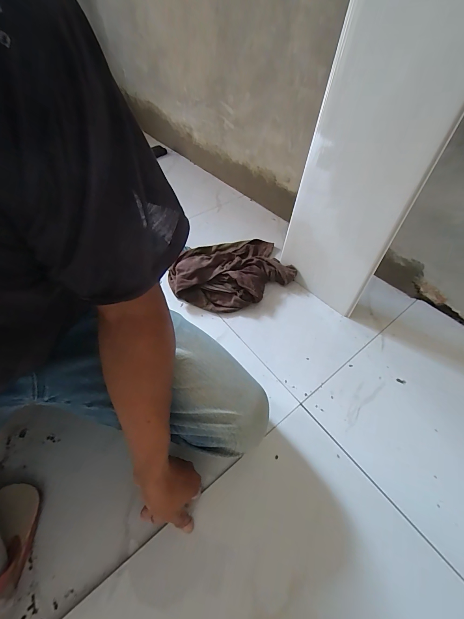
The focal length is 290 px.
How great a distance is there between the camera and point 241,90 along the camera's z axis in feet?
2.517

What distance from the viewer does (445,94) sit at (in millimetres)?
478

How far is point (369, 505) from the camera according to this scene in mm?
450

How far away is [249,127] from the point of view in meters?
0.805

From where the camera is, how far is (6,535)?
16.48 inches

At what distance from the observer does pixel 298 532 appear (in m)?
0.434

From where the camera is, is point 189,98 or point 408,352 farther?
point 189,98

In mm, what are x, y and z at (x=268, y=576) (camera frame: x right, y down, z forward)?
(49, 355, 411)

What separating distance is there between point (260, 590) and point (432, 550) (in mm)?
243

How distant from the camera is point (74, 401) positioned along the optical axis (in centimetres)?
36.5

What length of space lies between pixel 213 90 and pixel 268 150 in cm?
29.7

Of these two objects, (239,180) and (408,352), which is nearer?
(408,352)

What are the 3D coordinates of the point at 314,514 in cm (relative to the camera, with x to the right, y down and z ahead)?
(12.0, 29.6, 44.2)

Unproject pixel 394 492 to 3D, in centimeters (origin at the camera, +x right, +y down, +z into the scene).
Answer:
(25.0, 28.0, 46.3)

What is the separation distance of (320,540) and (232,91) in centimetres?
101.8

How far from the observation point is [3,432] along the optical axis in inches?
20.55

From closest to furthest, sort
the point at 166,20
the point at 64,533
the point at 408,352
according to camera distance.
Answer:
the point at 64,533 < the point at 408,352 < the point at 166,20

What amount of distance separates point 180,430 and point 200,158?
99.6 centimetres

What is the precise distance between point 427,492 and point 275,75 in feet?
2.902

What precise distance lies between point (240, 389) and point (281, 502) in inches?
7.66

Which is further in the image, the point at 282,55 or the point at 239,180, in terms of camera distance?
the point at 239,180

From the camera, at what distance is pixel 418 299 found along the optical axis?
2.303 feet

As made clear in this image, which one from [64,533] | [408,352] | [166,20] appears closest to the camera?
[64,533]
